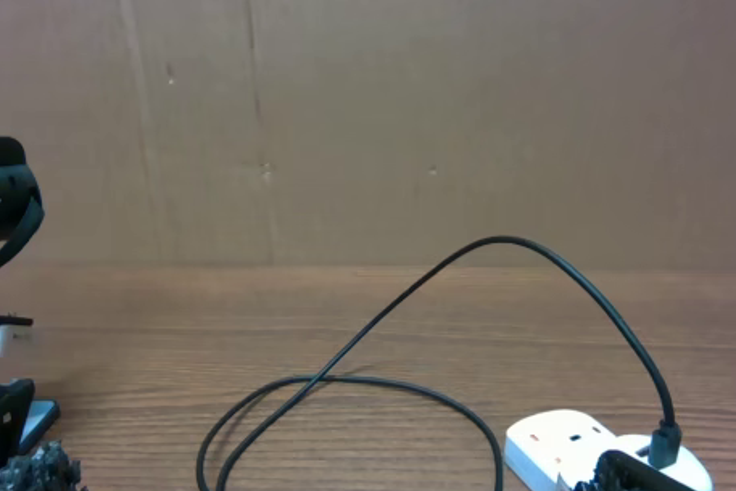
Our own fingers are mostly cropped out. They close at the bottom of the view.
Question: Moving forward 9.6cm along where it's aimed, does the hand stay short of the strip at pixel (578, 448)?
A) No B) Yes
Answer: B) Yes

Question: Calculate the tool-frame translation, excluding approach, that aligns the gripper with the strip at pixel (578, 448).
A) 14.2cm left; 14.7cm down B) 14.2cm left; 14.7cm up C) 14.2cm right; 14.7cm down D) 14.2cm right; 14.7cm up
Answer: C) 14.2cm right; 14.7cm down

